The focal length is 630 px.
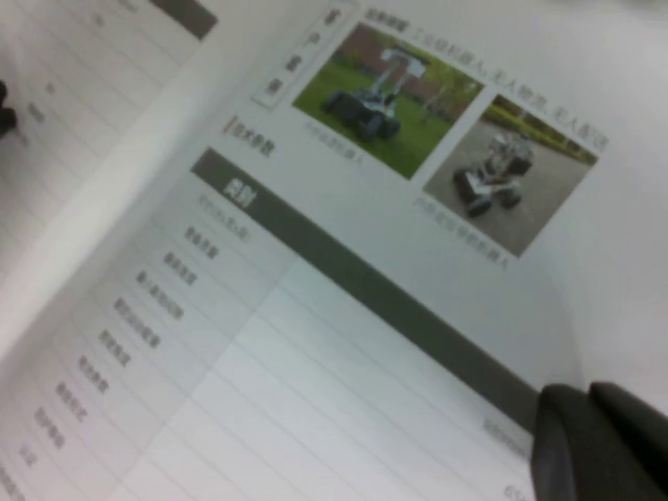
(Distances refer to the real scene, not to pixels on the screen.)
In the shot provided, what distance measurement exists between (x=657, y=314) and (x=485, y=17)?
8.1 cm

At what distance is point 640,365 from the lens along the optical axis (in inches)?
5.21

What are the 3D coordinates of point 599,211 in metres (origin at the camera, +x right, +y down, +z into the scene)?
(0.059, -0.012, 0.141)

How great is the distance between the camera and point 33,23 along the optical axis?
0.575ft

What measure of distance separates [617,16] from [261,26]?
0.088 meters

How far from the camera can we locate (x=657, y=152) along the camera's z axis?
143mm

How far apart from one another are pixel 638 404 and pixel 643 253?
44mm

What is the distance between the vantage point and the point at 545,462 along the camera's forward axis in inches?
4.38

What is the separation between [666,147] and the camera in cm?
14.2

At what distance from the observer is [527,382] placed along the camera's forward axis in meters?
0.133

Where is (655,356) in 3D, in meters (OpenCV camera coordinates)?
(0.067, 0.019, 0.133)

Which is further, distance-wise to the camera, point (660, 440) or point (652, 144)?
point (652, 144)

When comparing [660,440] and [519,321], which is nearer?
[660,440]

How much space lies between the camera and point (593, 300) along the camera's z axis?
13.7 centimetres

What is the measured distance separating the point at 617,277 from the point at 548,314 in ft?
0.056

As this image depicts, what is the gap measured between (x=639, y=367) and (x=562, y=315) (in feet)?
0.060

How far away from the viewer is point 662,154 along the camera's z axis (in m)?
0.142

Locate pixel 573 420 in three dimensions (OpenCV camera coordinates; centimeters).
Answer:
(3.8, 2.4, 10.0)

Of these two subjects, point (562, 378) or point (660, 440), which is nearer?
point (660, 440)

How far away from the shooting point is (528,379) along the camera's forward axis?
13.3 centimetres
